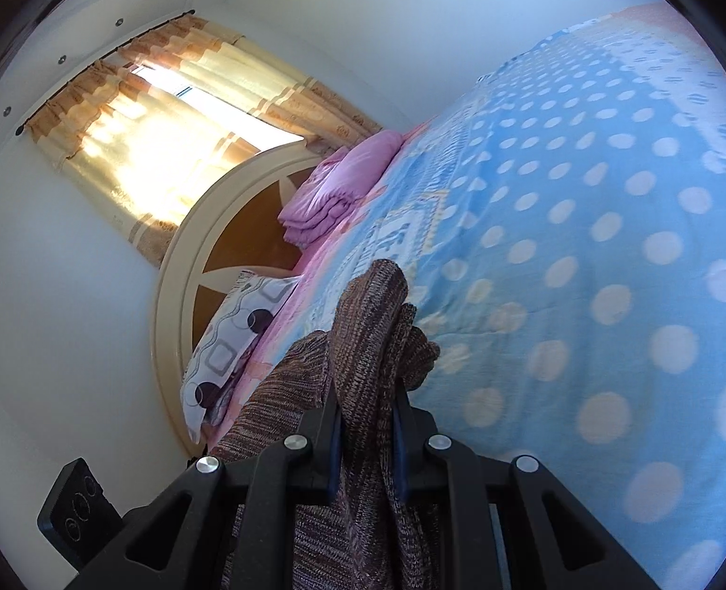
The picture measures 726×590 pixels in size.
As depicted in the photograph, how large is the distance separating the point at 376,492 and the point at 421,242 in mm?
304

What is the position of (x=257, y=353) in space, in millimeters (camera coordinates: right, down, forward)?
(-267, 145, 687)

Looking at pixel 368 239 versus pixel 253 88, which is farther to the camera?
pixel 253 88

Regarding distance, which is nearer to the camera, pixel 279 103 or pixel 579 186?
pixel 579 186

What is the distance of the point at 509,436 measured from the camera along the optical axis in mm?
123

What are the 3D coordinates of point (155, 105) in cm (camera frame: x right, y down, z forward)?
(-99.1, -92.7, 88.3)

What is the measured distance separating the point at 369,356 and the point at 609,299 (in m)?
0.133

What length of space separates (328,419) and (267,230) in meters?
1.146

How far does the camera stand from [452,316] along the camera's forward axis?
0.218 metres

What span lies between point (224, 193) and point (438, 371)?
1151mm

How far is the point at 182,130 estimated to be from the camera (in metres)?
0.977

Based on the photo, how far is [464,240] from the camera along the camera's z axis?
0.904ft

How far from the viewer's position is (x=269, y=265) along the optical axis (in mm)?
1113

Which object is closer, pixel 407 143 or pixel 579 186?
pixel 579 186

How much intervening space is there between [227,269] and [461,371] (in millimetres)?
1035

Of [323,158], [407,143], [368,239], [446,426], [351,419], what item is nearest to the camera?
[351,419]

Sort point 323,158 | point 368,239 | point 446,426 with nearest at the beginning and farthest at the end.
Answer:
point 446,426, point 368,239, point 323,158

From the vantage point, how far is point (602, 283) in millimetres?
122

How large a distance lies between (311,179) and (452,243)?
1.012 m

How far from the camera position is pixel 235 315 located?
737 millimetres

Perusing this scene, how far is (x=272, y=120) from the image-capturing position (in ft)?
3.776

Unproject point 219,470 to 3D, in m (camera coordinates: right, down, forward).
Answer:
(-0.039, 0.047, 0.061)

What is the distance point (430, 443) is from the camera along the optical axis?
0.075 metres
